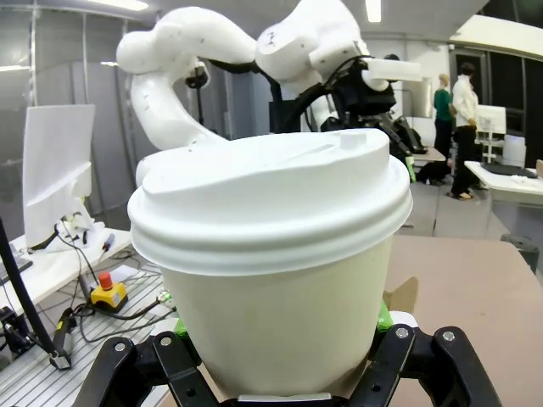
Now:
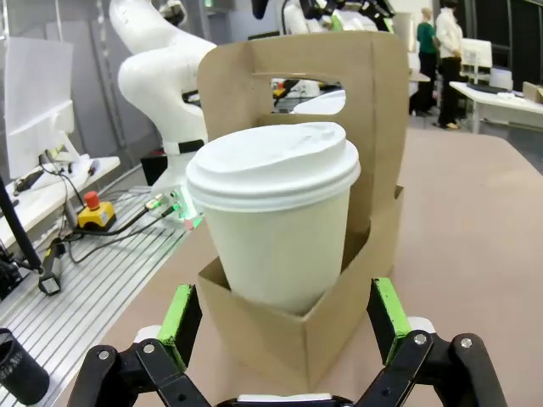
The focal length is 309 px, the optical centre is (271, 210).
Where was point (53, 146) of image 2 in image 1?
[69, 211]
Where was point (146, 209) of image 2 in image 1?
[158, 301]
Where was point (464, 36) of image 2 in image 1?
[479, 102]
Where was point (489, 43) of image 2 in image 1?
[503, 109]
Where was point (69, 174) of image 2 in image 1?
[84, 245]
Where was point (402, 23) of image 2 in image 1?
[419, 87]
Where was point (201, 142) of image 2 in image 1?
hidden
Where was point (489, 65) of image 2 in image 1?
[504, 132]
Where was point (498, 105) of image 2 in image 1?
[511, 191]
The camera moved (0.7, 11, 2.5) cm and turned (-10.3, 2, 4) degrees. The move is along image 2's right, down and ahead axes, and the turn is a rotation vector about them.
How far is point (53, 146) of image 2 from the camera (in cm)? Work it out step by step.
Match in image 1: (69, 211)
Lens distortion: too large to triangulate
Estimated depth ≈ 80.2 cm
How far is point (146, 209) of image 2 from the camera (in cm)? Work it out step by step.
Match in image 1: (158, 301)
Lens distortion: too large to triangulate
Estimated depth ≈ 67.3 cm
